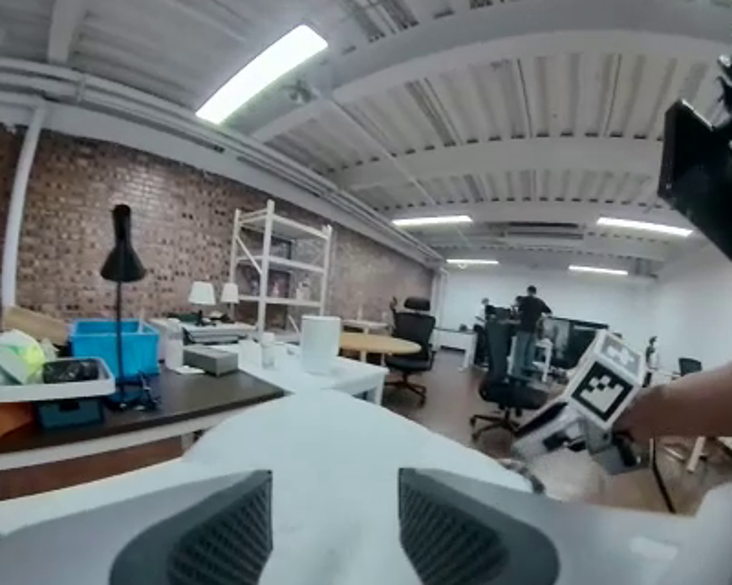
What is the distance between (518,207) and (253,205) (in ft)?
12.198

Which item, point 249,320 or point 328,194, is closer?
point 249,320

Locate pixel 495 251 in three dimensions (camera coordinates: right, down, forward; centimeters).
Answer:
(274.5, -91.9, 579.9)

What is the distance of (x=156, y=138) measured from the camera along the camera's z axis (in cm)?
212.5

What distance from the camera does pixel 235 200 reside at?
295.5cm

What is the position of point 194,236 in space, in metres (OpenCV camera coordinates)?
(-1.750, -0.636, 2.563)

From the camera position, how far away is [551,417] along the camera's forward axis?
0.336 m

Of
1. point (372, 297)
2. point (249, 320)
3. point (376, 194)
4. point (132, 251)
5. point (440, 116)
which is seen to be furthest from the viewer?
point (372, 297)

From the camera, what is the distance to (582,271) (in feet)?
16.513

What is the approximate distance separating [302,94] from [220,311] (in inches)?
88.19

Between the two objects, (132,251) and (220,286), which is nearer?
(132,251)

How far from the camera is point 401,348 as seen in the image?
211.5 centimetres

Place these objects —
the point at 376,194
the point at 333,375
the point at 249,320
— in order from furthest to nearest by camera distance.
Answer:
the point at 376,194 → the point at 249,320 → the point at 333,375

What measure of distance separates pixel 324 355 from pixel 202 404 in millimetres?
530

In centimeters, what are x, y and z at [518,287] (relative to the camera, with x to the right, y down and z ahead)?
(319.6, -16.3, 557.3)

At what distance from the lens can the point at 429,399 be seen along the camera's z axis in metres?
3.153

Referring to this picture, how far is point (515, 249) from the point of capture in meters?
5.610

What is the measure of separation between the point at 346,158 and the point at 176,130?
6.713 feet

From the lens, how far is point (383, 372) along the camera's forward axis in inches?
49.70

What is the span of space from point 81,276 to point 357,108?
9.667 feet

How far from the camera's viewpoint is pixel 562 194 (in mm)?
3625

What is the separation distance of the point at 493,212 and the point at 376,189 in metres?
1.843

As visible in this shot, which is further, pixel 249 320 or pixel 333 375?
pixel 249 320
